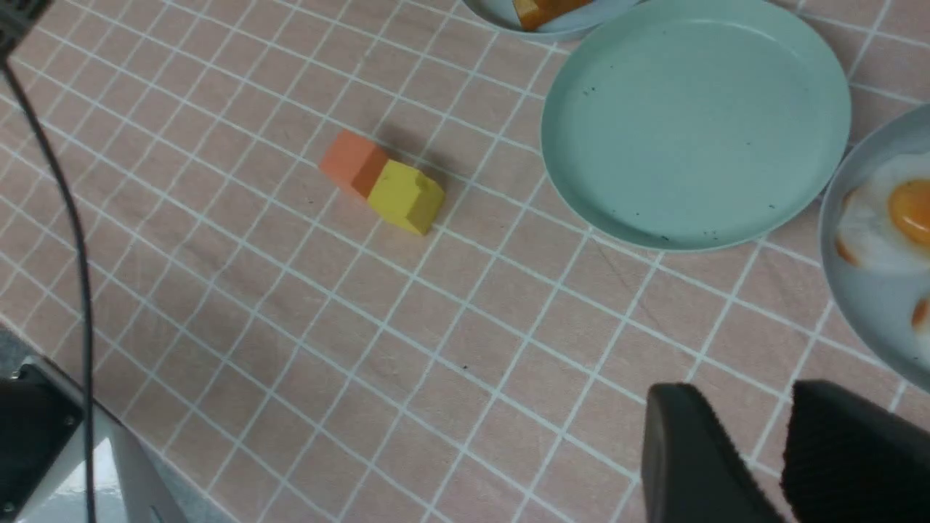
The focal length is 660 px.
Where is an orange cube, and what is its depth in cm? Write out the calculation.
Position in the image: (353, 162)
Opposite edges: (328, 149), (378, 176)
Size in pixels = sqrt((378 - 328)^2 + (176 - 149)^2) = 57 px
Actual size: about 4.3 cm
Distance from the camera = focal length * actual size / size in pixels = 660 * 4.3 / 57 = 49.8 cm
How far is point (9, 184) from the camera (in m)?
0.64
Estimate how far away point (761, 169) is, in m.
0.42
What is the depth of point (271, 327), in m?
0.49
